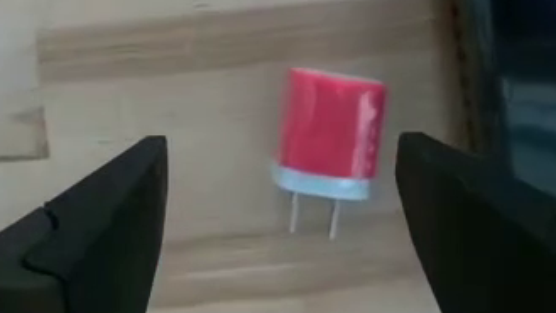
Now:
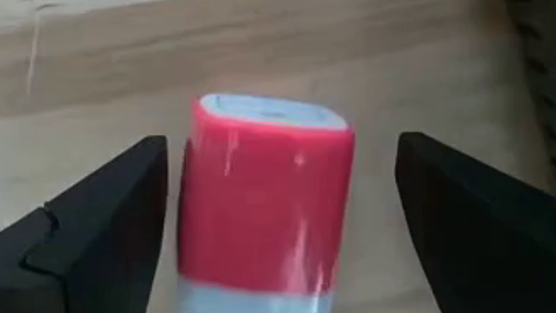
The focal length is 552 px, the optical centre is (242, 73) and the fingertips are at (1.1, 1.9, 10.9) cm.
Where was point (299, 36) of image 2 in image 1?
[346, 34]
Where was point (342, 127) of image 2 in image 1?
[379, 83]
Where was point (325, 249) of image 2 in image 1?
[369, 152]
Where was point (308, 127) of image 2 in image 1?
[362, 81]
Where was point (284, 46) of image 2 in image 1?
[338, 40]
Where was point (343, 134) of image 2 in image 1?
[380, 87]
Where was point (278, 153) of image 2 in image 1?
[345, 92]
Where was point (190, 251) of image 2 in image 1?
[286, 150]
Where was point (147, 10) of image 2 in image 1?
[261, 13]
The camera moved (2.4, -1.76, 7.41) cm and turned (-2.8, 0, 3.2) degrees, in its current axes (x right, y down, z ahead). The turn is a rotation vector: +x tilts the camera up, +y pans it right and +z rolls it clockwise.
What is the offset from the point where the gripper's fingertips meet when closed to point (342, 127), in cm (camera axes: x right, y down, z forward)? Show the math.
In image 1: (379, 83)
Lens distortion: small
Without the rotation = (379, 83) rotated by (2.8, 0, -3.2) degrees = (379, 48)
Disparity in y = 48 - 127 = -79 px
Pixels from centre = 48 - 73 = -25 px
Depth = (focal length · move down - pixels from centre · move ahead) / disparity = (552 · (-1.76) - (-25) · 7.41) / (-79) = (-971.52 - (-185.25)) / (-79) = -786.27 / (-79) = 10.0 cm
Right of the camera = (x - centre x) · depth / focal length = (342 - 242) · 10.0 / 552 = 1.8 cm
Down from the camera = (y - centre y) · depth / focal length = (127 - 73) · 10.0 / 552 = 1.0 cm
From the fingertips = (right, down, depth) - fingertips = (1.8, 1.0, 10.0) - (1.1, 1.9, 10.9) = (0.7, -0.9, -0.9) cm
Between the fingers? maybe
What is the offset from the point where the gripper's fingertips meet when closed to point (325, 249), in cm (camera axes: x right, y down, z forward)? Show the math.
In image 1: (369, 152)
Lens distortion: small
Without the rotation = (369, 152) rotated by (2.8, 0, -3.2) degrees = (372, 118)
Disparity in y = 118 - 249 = -131 px
Pixels from centre = 118 - 73 = 45 px
Depth = (focal length · move down - pixels from centre · move ahead) / disparity = (552 · (-1.76) - 45 · 7.41) / (-131) = (-971.52 - 333.45) / (-131) = -1304.97 / (-131) = 10.0 cm
Right of the camera = (x - centre x) · depth / focal length = (325 - 242) · 10.0 / 552 = 1.5 cm
Down from the camera = (y - centre y) · depth / focal length = (249 - 73) · 10.0 / 552 = 3.2 cm
From the fingertips = (right, down, depth) - fingertips = (1.5, 3.2, 10.0) - (1.1, 1.9, 10.9) = (0.4, 1.3, -0.9) cm
Between the fingers? yes
